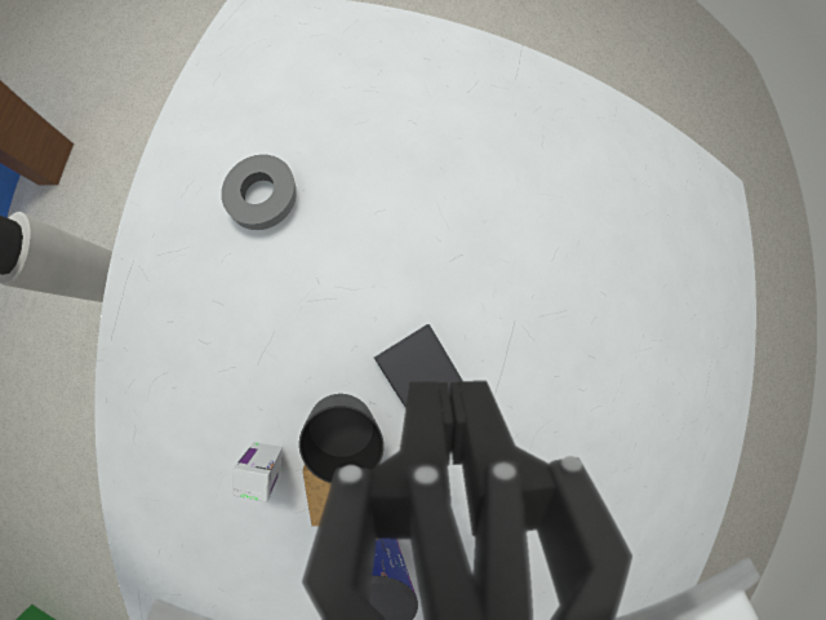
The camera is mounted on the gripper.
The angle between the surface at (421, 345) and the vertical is 90°.
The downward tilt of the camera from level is 78°.
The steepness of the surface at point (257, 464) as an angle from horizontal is 90°.
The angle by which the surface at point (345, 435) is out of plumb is 90°.
